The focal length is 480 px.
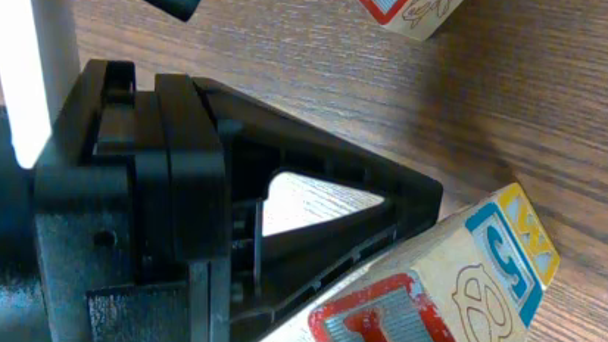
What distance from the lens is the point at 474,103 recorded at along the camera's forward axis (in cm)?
16.6

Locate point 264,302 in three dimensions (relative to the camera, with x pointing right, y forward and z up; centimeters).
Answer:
(-1.0, 12.7, -3.5)

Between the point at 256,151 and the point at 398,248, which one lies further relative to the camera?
the point at 398,248

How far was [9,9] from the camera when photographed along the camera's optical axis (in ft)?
0.288

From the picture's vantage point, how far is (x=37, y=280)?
10.1 cm

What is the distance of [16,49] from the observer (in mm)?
92

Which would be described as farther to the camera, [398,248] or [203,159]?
[398,248]

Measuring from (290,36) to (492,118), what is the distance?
0.098 m

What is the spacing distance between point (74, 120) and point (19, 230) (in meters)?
0.025

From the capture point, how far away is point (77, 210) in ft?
0.265

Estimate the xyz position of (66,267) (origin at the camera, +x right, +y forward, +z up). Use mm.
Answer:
(-39, 83, -16)

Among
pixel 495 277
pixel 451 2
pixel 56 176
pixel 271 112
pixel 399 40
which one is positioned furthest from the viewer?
pixel 399 40

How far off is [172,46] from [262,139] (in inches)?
6.89

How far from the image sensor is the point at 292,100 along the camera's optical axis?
0.218 meters

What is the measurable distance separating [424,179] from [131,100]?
0.086 metres

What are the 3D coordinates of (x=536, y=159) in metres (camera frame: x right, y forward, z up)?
(0.078, 0.153, 0.004)

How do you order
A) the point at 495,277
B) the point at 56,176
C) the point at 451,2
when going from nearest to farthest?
1. the point at 56,176
2. the point at 495,277
3. the point at 451,2

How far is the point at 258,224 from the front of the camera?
0.120 meters

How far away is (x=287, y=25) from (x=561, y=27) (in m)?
0.115

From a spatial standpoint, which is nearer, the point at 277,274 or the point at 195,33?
the point at 277,274

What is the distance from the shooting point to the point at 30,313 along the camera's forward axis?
103 millimetres

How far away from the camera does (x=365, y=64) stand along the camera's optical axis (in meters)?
0.193
